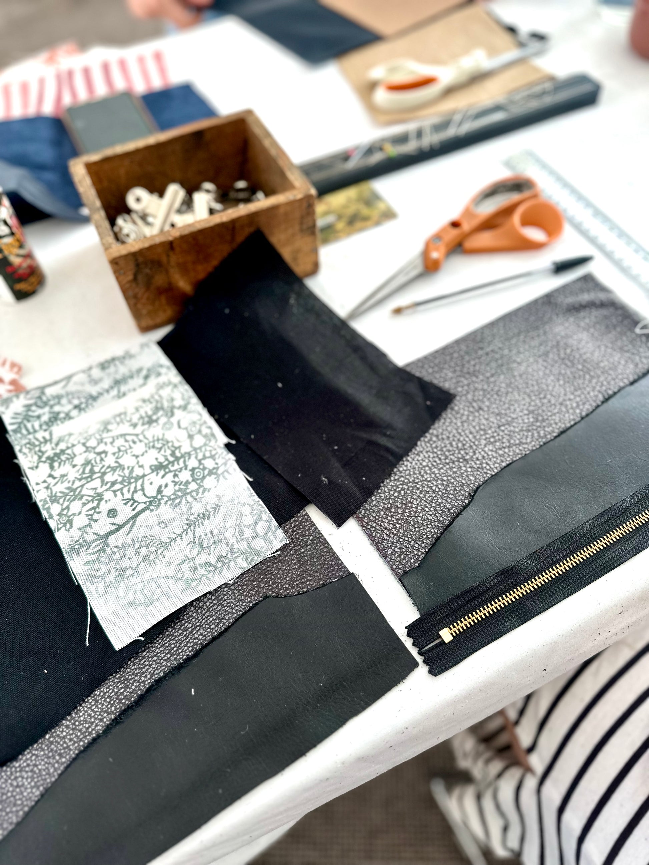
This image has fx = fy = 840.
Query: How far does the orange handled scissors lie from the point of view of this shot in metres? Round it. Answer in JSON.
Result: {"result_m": 0.63}
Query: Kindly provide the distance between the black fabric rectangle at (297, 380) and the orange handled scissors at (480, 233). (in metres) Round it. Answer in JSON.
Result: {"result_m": 0.19}
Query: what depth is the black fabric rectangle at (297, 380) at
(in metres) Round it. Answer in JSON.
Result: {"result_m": 0.56}
